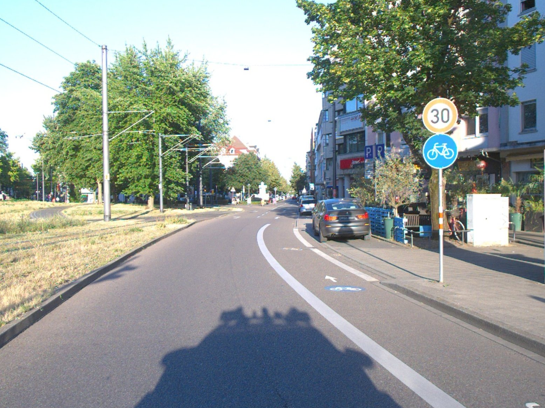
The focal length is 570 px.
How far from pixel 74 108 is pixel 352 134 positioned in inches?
1232

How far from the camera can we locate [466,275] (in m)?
11.2

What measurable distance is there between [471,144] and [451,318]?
28.0 meters

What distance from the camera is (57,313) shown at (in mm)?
7414

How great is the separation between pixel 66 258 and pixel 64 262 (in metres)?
1.03

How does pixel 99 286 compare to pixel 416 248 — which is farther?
pixel 416 248

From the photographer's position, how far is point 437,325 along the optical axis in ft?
23.5

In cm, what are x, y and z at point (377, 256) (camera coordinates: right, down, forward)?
(287, 136, 1558)

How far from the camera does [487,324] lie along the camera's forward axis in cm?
723

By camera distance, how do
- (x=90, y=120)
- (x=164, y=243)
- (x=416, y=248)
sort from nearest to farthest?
(x=416, y=248) → (x=164, y=243) → (x=90, y=120)

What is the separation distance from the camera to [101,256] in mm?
14109

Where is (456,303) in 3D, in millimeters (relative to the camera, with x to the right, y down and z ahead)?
(2591, 1341, 8118)

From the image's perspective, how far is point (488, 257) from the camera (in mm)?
13967

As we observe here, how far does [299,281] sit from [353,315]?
3.17m

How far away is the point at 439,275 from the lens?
11.1m

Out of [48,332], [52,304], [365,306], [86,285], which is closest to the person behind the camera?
[48,332]

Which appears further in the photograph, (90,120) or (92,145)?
(92,145)

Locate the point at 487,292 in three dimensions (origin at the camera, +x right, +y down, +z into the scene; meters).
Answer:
(3.41, 1.34, 9.17)

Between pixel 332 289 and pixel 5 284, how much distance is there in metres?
5.49

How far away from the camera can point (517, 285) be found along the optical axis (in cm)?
988

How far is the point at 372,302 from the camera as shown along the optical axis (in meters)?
8.81

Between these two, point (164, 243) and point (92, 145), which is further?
point (92, 145)

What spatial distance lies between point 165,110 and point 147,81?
6.24m
